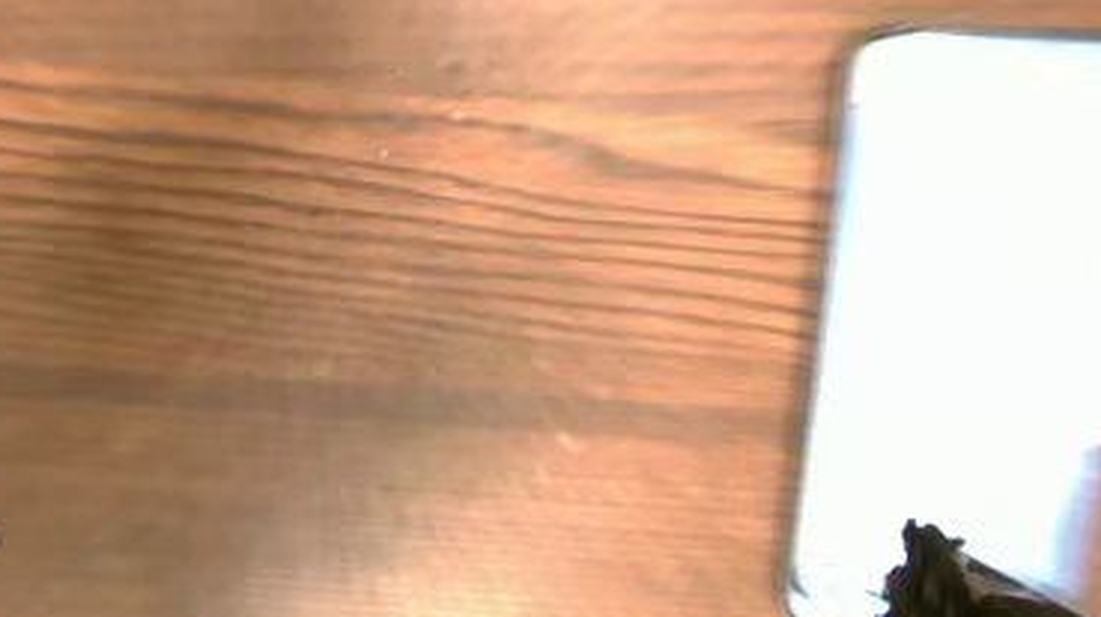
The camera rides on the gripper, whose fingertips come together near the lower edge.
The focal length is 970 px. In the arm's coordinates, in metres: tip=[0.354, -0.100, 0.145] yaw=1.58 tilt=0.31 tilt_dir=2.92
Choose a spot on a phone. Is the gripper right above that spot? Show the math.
Phone: pixel (1009, 126)
Spot straight below the gripper: (390, 288)
Offset right in the picture ≈ 0.153 m
Offset up in the picture ≈ 0.043 m
Picture right, in the arm's axes = (cos(yaw), sin(yaw)) = (cos(1.58), sin(1.58)) = (-0.009, 1.000)
Picture up, in the arm's axes = (-sin(yaw), cos(yaw)) = (-1.000, -0.009)
Move = offset right * picture right + offset up * picture up = 0.153 * (-0.009, 1.000) + 0.043 * (-1.000, -0.009) = (-0.044, 0.153) m
New position = tip + move = (0.354, -0.100) + (-0.044, 0.153) = (0.310, 0.053) m
Length of the move = sqrt((-0.044)^2 + 0.153^2) = 0.159 m
Lined up (within 0.02 m)? 0.159 >= 0.02, so no
